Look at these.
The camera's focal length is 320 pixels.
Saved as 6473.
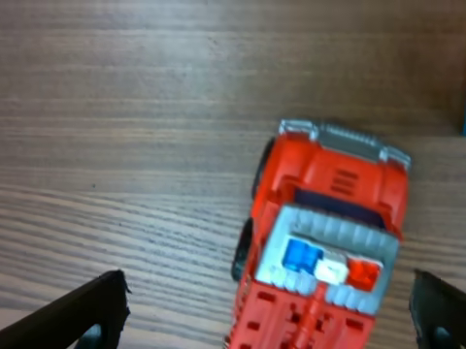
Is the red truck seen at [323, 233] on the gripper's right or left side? Right.
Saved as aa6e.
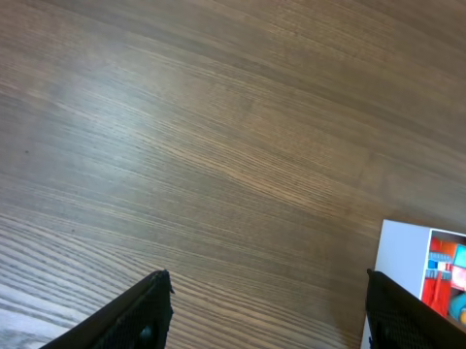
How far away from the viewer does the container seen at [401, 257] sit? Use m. 0.345 m.
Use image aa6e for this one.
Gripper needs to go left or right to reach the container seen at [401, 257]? Right.
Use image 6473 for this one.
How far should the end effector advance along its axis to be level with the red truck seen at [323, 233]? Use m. 0.008 m.
